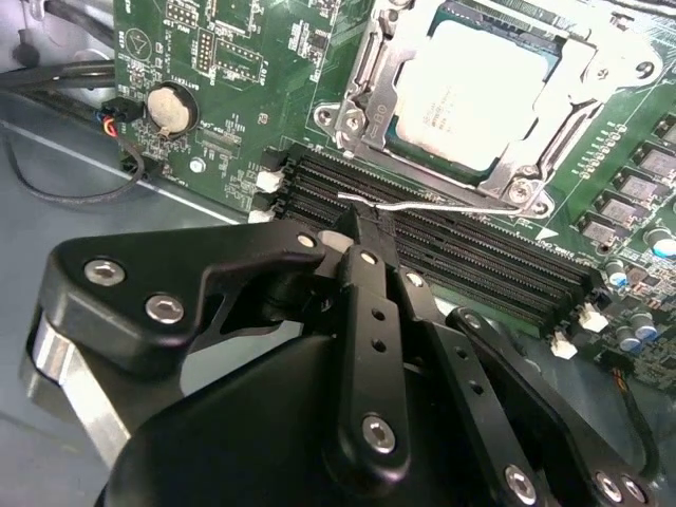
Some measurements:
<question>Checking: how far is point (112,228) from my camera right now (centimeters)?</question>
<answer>18.0 centimeters</answer>
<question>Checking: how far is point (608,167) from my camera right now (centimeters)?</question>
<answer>15.1 centimeters</answer>
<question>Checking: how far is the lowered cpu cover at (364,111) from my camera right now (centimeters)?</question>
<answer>15.9 centimeters</answer>
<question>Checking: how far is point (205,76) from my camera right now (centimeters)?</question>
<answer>17.4 centimeters</answer>
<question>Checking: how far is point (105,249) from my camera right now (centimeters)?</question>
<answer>7.4 centimeters</answer>
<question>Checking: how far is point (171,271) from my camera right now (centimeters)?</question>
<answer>7.7 centimeters</answer>
